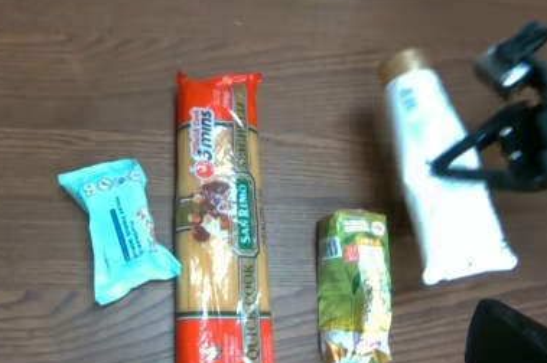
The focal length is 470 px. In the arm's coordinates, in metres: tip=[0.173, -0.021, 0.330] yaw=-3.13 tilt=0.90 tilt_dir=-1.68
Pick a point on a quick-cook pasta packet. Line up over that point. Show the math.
Quick-cook pasta packet: pixel (225, 343)
Spot straight below the gripper: (153, 362)
Error right in the image ≈ 0.057 m
Error up in the image ≈ 0.014 m
Image right, in the arm's axes = (cos(yaw), sin(yaw)) = (cos(-3.13), sin(-3.13)) = (-1.000, -0.012)
Image up, in the arm's axes = (-sin(yaw), cos(yaw)) = (0.012, -1.000)
Move = error right * image right + error up * image up = 0.057 * (-1.000, -0.012) + 0.014 * (0.012, -1.000) = (-0.057, -0.015) m
New position = tip + move = (0.173, -0.021) + (-0.057, -0.015) = (0.116, -0.036) m
Length of the move = sqrt((-0.057)^2 + (-0.015)^2) = 0.059 m
Lined up already (within 0.02 m)? 0.059 >= 0.02, so no
